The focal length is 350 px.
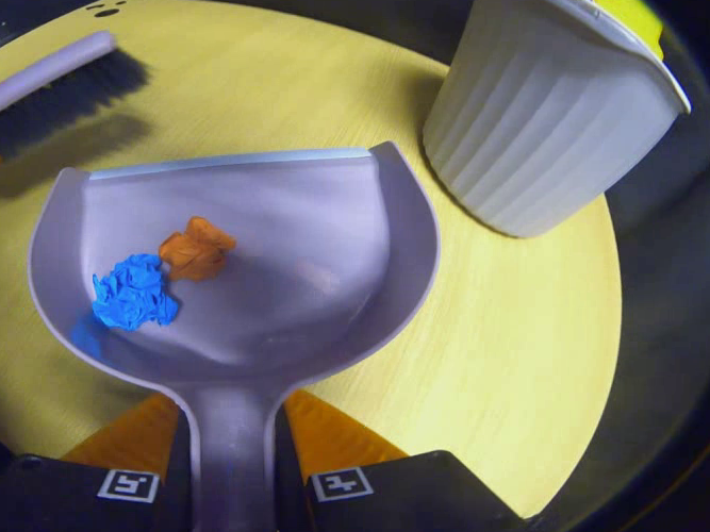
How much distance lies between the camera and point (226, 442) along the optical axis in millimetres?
95

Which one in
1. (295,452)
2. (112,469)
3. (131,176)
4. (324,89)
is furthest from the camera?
(324,89)

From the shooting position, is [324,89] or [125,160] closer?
[125,160]

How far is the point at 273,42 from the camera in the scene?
0.31m

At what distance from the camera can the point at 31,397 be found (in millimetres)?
118

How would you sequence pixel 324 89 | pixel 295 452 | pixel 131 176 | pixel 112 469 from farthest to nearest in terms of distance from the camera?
pixel 324 89
pixel 131 176
pixel 295 452
pixel 112 469

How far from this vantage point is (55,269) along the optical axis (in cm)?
12.2

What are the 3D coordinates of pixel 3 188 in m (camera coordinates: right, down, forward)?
(-0.270, -0.067, 0.153)

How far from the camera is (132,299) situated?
5.72 inches

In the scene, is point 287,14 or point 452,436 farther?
point 287,14

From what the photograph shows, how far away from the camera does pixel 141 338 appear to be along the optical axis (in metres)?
0.14

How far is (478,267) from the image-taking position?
246 millimetres

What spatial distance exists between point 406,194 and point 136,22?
0.47 meters

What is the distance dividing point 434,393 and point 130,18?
61.4cm

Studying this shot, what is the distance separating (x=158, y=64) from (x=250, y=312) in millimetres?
313

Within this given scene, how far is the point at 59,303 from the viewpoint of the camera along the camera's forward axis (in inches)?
4.49

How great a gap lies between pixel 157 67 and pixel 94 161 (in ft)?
0.51

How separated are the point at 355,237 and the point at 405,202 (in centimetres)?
3.6

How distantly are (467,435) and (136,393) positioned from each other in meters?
0.20

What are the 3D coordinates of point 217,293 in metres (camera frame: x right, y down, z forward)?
(-0.071, 0.017, 0.167)

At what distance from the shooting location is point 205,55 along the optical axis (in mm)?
273

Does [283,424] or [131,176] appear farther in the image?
[131,176]

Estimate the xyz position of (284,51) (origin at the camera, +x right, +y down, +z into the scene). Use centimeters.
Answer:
(-5.6, -27.0, 30.7)
